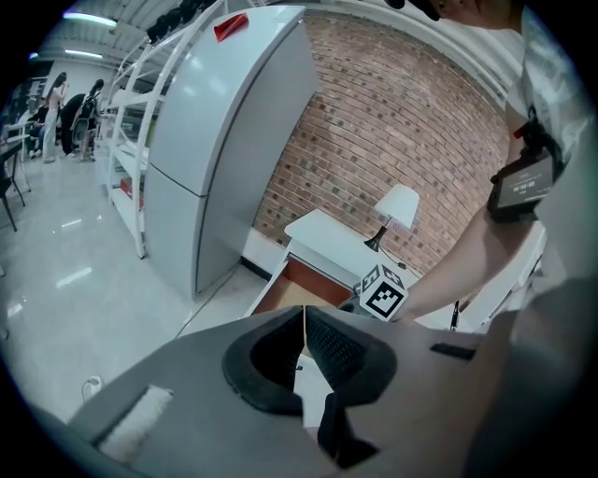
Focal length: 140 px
- Find which of the point at <262, 116> and the brick wall @ <393, 122> lies farther from the camera. Use a full sentence.
- Between the point at <262, 116> and the brick wall @ <393, 122>, the one lying at greater depth is the brick wall @ <393, 122>.
- Find which of the point at <214, 191> and the point at <266, 183> lies farther from the camera. Use a full sentence.
- Between the point at <214, 191> and the point at <266, 183>, the one lying at greater depth is the point at <266, 183>.
- Find which of the point at <339, 342> and the point at <215, 205> lies farther from the camera. Use a full sentence.
- Between the point at <339, 342> and the point at <215, 205>, the one lying at greater depth is the point at <215, 205>.
- Tell me the distance from the viewpoint to the point at <220, 179>. Answer in inches. Use a full sentence.
- The range from the camera to the point at <220, 179> is 20.1 inches.
- From this vantage point, how far off is the point at <337, 298>? Answer in inches. Use a full sentence.
- The point at <337, 298> is at a depth of 21.4 inches.
- distance from the brick wall @ <393, 122> to the point at <215, 205>? Answer in inches. Use a full sentence.
- The 3D distance between the brick wall @ <393, 122> and the point at <215, 205> comes to 46.1 inches.
